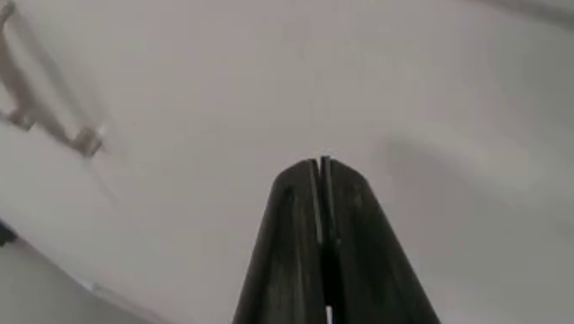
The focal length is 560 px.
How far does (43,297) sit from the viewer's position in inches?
41.50

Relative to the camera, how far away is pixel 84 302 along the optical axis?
40.96 inches

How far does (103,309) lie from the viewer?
1.029m

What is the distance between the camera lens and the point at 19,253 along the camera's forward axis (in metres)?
1.086
